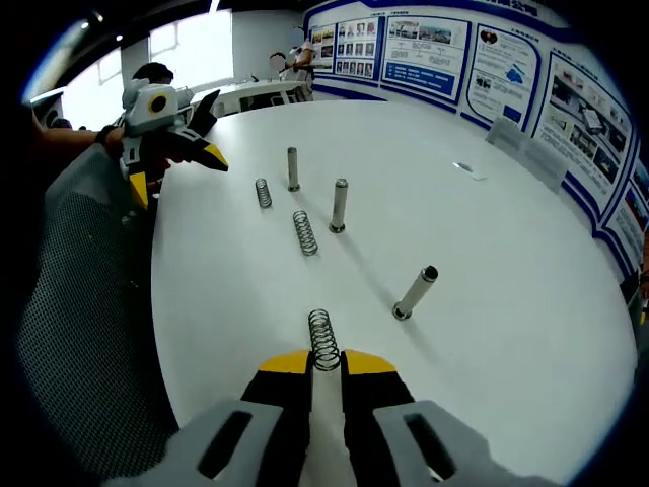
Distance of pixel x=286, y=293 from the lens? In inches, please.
6.9
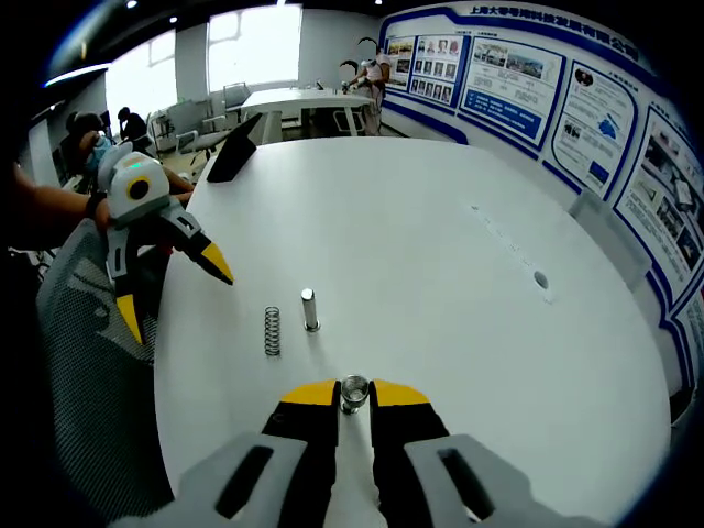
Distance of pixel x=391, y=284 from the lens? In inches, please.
11.3
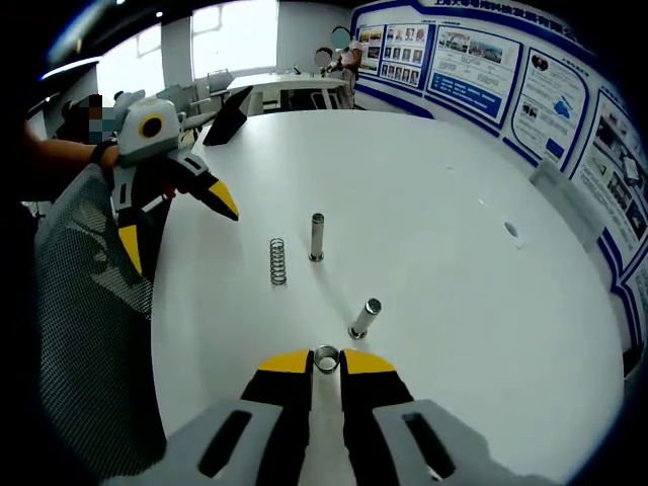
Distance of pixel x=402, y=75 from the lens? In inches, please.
85.4
